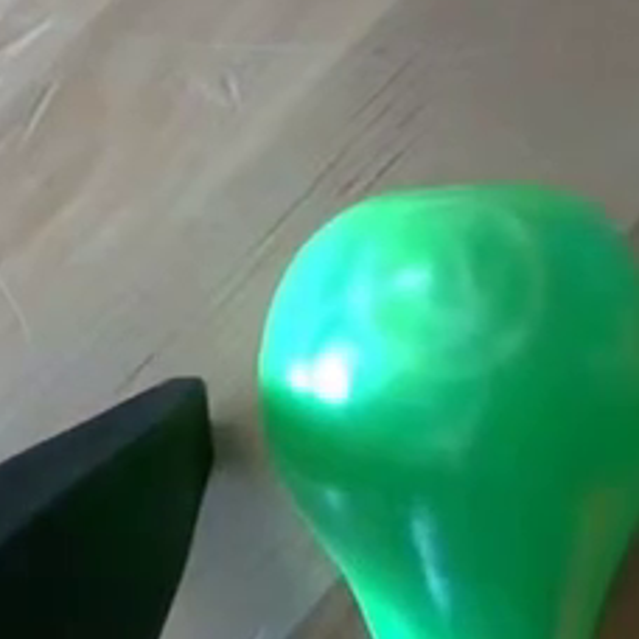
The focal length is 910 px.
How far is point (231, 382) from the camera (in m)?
0.111
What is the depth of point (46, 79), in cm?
11.8
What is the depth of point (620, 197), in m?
0.118
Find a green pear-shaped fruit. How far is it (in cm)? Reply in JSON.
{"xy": [466, 362], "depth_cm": 9.0}
